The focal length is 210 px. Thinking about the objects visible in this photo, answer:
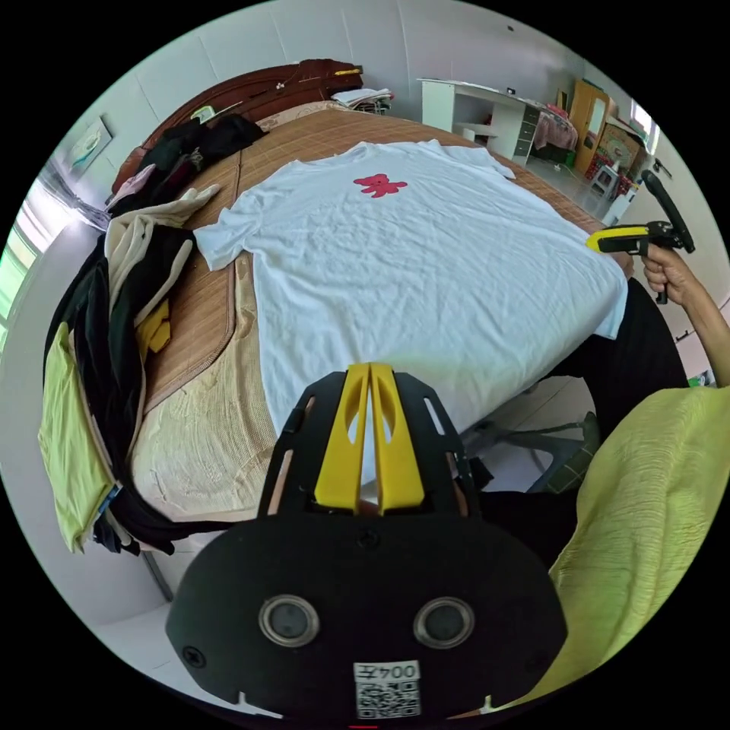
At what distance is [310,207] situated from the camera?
0.37 meters

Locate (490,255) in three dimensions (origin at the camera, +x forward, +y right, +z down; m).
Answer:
(0.256, 0.179, -0.168)

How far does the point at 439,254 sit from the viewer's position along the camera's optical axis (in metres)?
0.27

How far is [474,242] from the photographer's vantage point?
0.902 feet

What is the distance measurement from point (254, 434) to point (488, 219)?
494mm

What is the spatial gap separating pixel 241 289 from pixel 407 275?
270mm

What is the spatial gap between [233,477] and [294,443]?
0.599ft

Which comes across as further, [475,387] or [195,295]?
[195,295]

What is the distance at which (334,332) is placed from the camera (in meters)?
0.23

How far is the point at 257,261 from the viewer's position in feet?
1.04

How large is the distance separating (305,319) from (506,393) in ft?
0.82

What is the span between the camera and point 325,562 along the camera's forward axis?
0.04 metres

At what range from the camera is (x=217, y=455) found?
0.19 m

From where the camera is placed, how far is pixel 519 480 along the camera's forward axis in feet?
2.13

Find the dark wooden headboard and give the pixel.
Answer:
(260, 92)

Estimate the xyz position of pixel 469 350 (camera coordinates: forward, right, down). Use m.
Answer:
(0.205, 0.104, -0.021)

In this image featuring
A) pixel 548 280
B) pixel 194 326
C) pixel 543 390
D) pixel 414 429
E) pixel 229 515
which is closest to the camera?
pixel 414 429

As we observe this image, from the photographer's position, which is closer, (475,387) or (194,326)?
(475,387)
